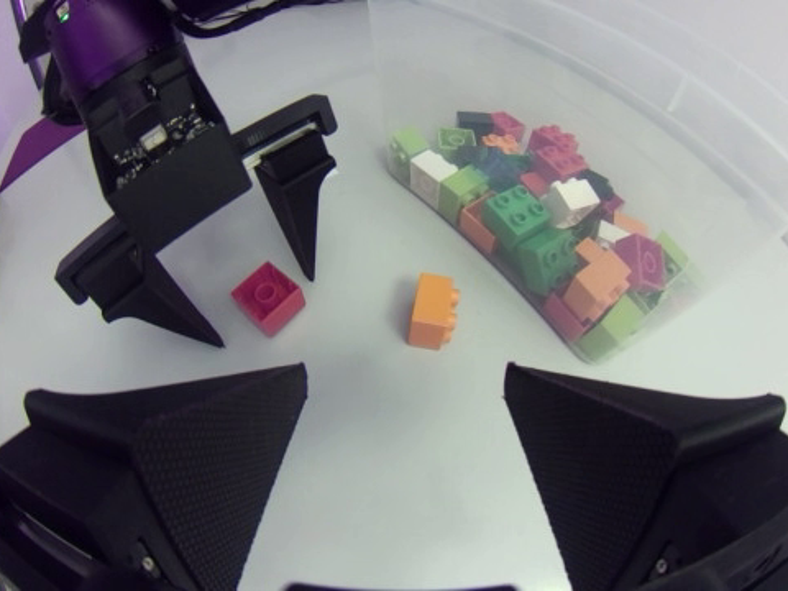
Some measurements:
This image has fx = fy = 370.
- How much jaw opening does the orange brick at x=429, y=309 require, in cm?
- 2.3 cm
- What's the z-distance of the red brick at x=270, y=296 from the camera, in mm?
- 214 mm
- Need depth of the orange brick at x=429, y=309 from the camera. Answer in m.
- 0.197 m
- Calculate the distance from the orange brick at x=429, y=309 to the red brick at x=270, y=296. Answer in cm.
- 9.6 cm
